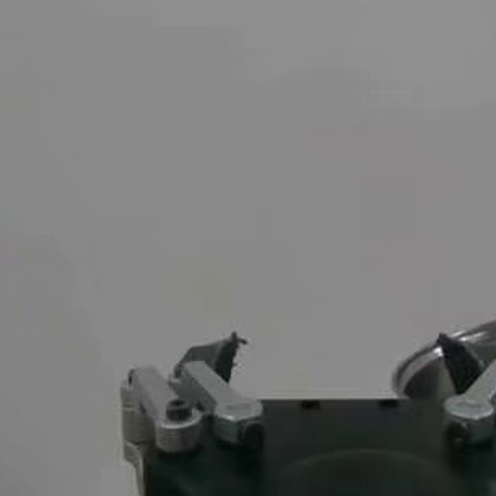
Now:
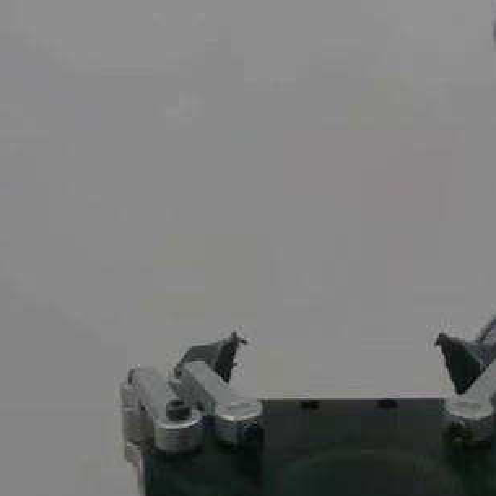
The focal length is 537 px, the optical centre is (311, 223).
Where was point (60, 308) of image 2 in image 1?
[8, 248]
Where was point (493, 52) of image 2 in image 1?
[477, 107]
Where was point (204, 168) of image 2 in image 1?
[182, 147]
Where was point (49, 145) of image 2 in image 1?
[35, 87]
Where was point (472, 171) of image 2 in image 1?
[433, 211]
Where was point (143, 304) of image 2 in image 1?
[92, 264]
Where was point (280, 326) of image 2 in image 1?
[220, 314]
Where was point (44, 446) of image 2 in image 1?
out of view
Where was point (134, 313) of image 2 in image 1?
[80, 270]
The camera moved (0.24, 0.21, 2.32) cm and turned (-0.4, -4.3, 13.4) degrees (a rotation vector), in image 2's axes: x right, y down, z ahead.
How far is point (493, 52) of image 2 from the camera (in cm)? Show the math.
Match in image 1: (477, 107)
Lens distortion: small
Without the rotation = (477, 107) rotated by (0.4, 4.3, -13.4) degrees = (489, 59)
Parallax in y = 59 - 52 = 7 px, too small to triangulate
Depth ≈ 66.5 cm
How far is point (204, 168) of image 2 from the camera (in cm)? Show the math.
Match in image 1: (182, 147)
Lens distortion: small
Without the rotation = (182, 147) rotated by (0.4, 4.3, -13.4) degrees = (209, 171)
Parallax in x = 209 - 204 = 5 px, too small to triangulate
Depth ≈ 66.2 cm
